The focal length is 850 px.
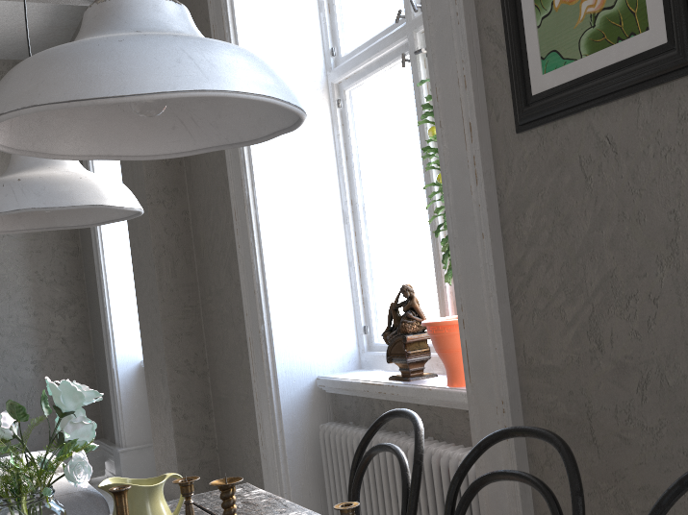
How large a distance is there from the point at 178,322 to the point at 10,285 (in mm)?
3095

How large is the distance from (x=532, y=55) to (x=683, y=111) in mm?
430

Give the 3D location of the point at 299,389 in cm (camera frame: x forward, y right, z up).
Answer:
(339, -17, -53)

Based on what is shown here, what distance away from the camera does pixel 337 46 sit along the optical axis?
11.6ft

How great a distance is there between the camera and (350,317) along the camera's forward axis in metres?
3.51

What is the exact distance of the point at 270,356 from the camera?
3.37 metres

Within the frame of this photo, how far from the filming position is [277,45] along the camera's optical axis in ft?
11.4

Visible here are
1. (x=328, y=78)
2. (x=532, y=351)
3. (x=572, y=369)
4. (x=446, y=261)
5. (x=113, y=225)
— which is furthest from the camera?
(x=113, y=225)

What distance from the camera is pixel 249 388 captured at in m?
3.67

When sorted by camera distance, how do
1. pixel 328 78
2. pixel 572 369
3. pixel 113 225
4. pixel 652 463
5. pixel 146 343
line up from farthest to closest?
pixel 113 225 > pixel 146 343 > pixel 328 78 > pixel 572 369 > pixel 652 463

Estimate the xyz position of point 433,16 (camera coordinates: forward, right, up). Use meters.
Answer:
(2.11, 0.22, 0.59)

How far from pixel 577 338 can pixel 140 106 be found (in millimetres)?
1089

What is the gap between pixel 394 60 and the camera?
313 cm

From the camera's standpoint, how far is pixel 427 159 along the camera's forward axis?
2.92m

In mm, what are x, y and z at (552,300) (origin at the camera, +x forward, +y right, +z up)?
(1830, 456, -93)

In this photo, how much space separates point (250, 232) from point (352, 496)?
1421mm

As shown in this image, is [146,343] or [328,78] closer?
[328,78]

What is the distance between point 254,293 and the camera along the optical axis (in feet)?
11.2

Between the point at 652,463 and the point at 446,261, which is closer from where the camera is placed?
the point at 652,463

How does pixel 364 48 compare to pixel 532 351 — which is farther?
pixel 364 48

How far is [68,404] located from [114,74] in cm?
89

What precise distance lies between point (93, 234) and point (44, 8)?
1555 mm

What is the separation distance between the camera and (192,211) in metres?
4.17
